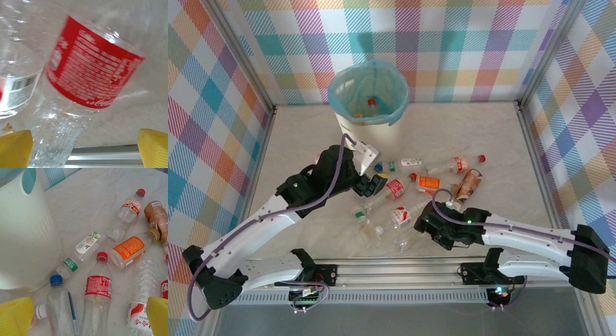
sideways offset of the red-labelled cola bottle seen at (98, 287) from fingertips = 2.1 centimetres to the right.
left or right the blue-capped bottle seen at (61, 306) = Left.
